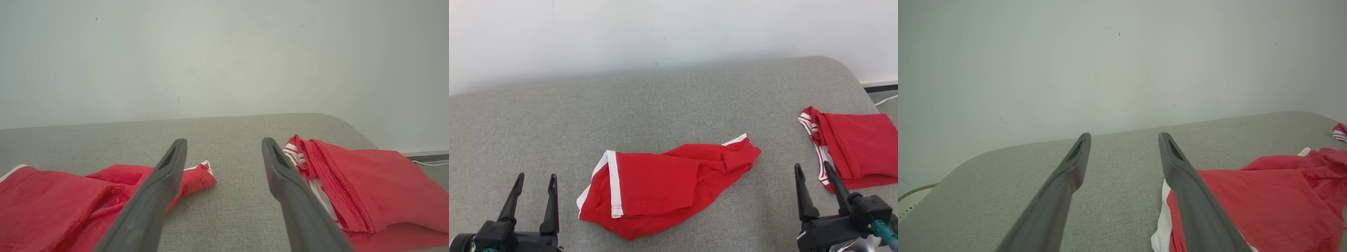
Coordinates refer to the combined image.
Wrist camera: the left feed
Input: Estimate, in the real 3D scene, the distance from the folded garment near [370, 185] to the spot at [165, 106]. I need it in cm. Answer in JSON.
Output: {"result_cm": 56.1}
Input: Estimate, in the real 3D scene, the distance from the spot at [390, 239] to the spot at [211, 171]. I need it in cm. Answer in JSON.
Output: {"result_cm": 23.0}
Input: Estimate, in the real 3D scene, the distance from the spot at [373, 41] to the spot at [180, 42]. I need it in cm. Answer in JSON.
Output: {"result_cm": 55.7}
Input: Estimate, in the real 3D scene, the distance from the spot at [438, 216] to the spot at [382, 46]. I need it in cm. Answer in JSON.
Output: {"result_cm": 52.6}
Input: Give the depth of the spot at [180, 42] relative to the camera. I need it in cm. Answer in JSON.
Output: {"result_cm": 52.7}
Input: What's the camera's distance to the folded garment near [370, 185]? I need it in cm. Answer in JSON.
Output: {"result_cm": 21.8}
